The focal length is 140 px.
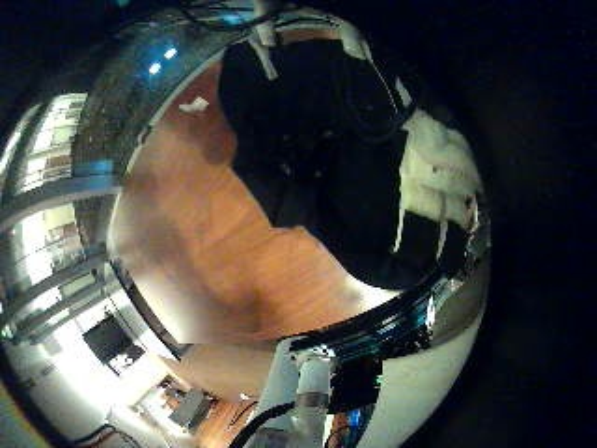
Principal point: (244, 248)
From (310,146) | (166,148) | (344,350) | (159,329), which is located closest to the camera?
(310,146)

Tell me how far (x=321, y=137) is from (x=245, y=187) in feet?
0.450

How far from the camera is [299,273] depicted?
228 mm

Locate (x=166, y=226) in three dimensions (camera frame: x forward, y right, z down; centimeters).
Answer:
(31.5, -18.6, -5.4)

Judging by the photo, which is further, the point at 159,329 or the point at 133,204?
the point at 159,329

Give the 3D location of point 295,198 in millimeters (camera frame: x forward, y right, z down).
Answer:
(180, 73, -69)

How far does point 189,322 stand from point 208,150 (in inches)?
18.99

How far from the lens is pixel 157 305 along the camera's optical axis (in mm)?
475

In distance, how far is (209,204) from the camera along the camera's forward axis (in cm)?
25.2

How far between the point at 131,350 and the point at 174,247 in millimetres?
6386

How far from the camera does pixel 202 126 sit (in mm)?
205

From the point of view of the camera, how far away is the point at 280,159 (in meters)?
0.172

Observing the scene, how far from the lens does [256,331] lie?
0.310 m

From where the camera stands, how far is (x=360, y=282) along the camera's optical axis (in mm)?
189

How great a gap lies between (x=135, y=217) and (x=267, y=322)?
478 mm

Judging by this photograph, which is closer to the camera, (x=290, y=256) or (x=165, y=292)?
(x=290, y=256)

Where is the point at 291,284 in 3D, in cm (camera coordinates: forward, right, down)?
(23.9, 8.9, 6.5)

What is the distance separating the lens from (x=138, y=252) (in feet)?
1.356

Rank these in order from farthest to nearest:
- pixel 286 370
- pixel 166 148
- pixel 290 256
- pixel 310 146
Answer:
pixel 286 370 > pixel 166 148 > pixel 290 256 > pixel 310 146

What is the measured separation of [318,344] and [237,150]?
0.499 meters

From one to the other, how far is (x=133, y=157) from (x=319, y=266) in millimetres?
1232

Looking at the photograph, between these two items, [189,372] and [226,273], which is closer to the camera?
[226,273]

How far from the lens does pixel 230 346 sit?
1.628 metres
